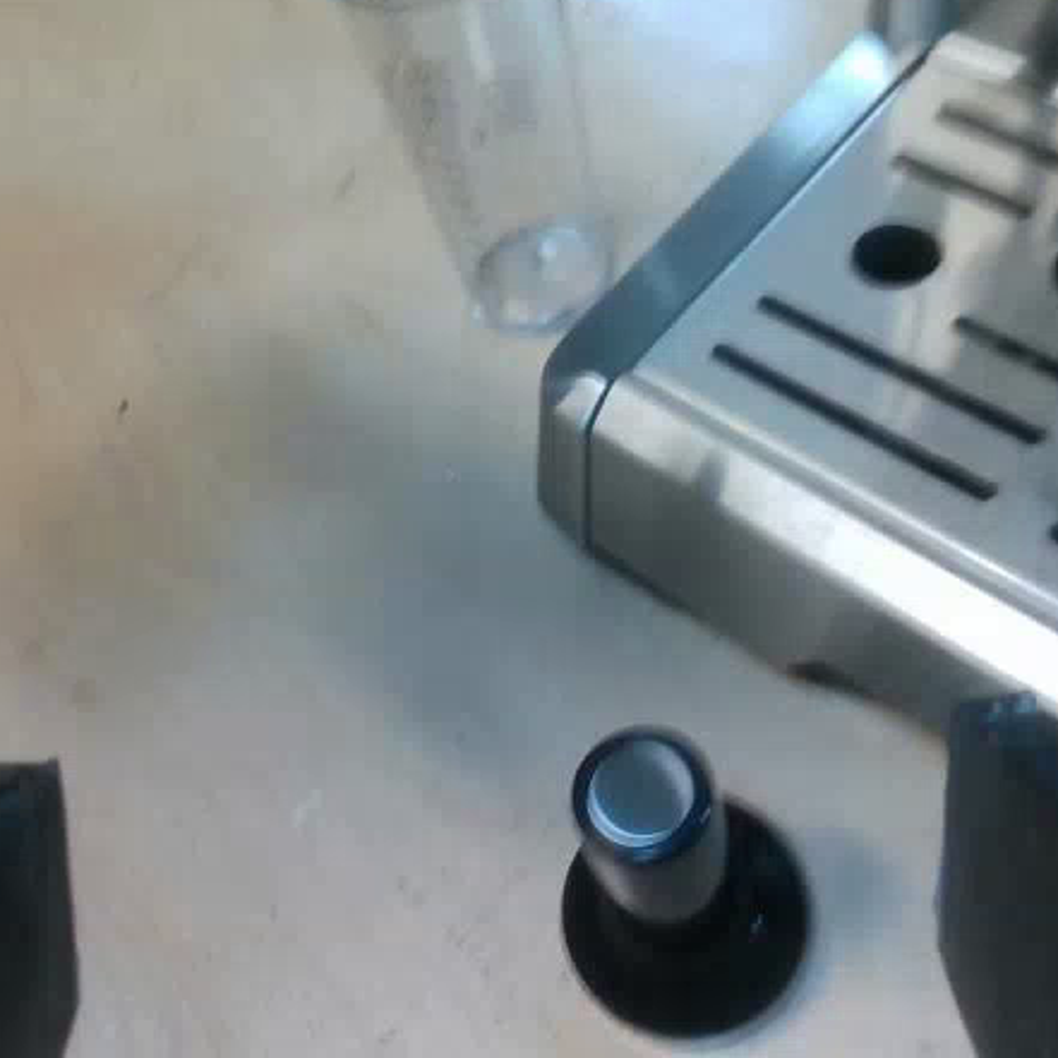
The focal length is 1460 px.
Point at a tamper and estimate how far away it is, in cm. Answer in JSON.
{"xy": [665, 867], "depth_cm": 24.7}
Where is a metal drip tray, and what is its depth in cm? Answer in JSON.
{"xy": [1037, 387], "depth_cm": 28.9}
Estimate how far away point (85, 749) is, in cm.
36.4
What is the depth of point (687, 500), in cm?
30.3
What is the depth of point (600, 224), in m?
0.397
